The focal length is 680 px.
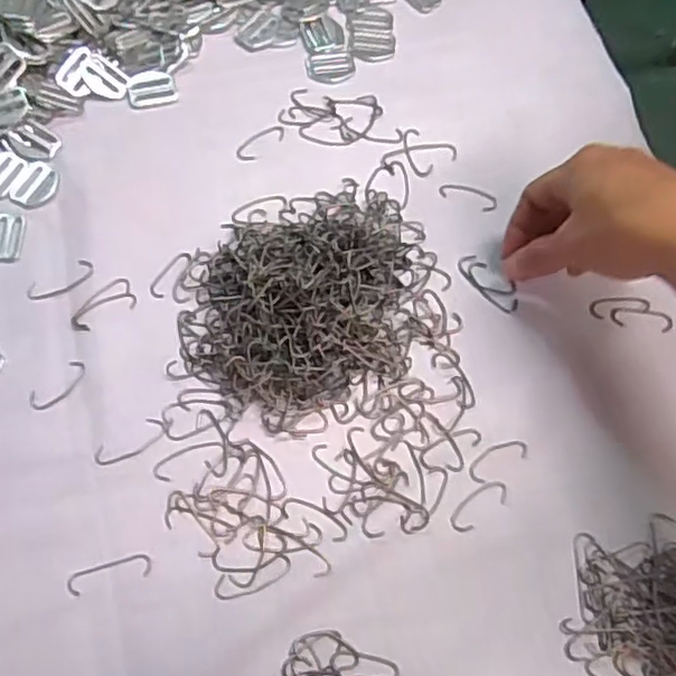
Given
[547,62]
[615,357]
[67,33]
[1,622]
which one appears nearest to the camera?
[1,622]

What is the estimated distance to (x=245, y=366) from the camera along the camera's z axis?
1.201 feet

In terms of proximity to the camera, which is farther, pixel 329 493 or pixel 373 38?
pixel 373 38

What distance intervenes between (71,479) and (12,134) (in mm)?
229

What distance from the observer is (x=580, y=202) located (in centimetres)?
33.8

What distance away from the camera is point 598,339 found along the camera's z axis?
409mm

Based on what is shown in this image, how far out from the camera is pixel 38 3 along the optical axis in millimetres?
440

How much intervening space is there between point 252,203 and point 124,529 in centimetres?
21.2

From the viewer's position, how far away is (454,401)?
15.23 inches

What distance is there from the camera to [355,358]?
0.384 meters

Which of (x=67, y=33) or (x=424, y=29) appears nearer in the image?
(x=67, y=33)

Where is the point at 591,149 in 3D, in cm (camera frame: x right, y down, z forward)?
(12.3, -9.1, 34.9)

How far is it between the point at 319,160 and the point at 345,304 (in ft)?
0.387

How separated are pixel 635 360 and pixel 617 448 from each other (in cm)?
5.4

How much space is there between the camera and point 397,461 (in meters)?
0.370

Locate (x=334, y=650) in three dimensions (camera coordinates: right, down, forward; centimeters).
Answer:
(-0.2, 15.5, 32.7)

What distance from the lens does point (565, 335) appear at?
1.343ft

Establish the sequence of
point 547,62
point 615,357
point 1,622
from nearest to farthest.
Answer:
point 1,622
point 615,357
point 547,62

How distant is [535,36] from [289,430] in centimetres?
34.0

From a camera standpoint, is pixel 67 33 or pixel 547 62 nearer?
pixel 67 33

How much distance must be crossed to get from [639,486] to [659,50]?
1.620 meters

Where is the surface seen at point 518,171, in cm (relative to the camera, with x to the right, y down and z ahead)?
(11.5, -10.6, 45.3)

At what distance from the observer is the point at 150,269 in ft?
1.325
